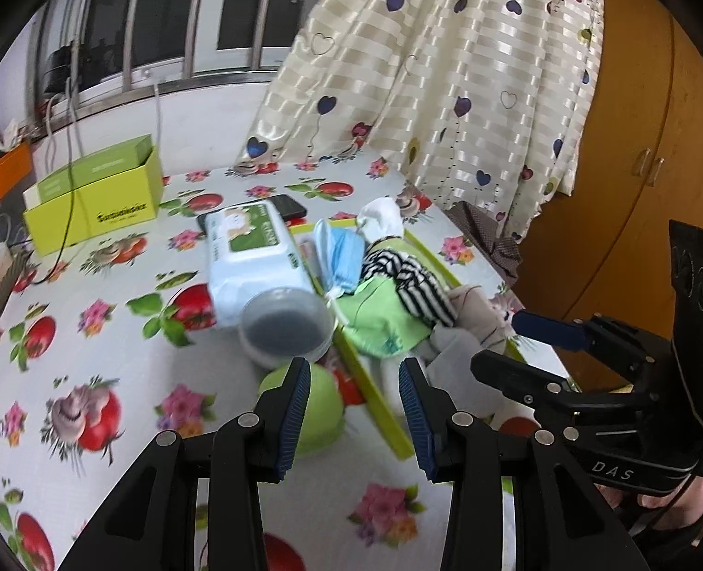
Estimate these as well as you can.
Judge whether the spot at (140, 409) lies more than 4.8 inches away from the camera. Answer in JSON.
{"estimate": true}

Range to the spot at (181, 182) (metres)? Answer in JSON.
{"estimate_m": 0.484}

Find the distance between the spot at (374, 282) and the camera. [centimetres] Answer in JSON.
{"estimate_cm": 27.6}

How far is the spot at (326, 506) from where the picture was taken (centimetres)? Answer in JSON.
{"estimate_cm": 15.4}

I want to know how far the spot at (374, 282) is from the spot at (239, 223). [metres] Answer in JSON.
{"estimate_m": 0.151}

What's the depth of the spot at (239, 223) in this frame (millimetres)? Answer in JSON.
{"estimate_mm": 271}

